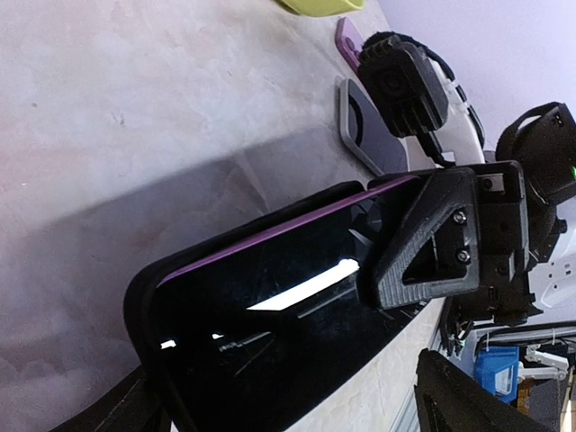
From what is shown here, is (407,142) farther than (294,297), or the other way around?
(407,142)

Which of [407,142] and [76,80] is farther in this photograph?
[407,142]

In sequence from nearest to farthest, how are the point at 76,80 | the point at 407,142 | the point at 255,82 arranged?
the point at 76,80 → the point at 255,82 → the point at 407,142

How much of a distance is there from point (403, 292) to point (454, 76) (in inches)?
4.67

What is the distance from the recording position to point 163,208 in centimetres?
12.1

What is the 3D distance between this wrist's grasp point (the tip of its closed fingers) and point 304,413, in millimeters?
18

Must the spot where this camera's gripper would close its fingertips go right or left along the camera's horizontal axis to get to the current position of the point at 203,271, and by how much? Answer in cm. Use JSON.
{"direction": "left", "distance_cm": 2.3}

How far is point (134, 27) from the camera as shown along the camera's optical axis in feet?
0.385

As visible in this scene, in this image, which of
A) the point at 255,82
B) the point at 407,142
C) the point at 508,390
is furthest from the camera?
the point at 508,390

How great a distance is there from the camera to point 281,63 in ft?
0.664

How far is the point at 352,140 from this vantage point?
243mm

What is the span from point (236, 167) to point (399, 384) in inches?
10.10

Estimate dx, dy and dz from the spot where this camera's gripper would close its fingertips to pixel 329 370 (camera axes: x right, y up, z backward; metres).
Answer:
(0.013, -0.004, -0.010)

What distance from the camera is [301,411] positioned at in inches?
3.74

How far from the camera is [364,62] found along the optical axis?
0.148 meters

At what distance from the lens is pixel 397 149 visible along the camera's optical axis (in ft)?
1.092

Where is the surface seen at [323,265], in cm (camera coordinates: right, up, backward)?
(1.2, -1.7, -10.7)

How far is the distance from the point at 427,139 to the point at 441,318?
0.340 metres

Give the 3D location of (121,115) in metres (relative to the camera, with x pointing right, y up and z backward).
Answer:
(-0.067, 0.040, -0.110)

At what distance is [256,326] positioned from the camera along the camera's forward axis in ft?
0.290

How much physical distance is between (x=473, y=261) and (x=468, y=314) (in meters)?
0.366

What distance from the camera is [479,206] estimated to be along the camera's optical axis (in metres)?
0.150

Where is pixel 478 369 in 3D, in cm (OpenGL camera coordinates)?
(45.9, -37.2, -61.6)

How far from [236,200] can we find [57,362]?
106 mm

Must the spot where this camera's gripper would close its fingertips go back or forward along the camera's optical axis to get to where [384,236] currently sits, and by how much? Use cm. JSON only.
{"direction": "forward", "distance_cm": 3.6}

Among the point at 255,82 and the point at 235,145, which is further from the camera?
the point at 255,82

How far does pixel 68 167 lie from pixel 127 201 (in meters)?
0.026
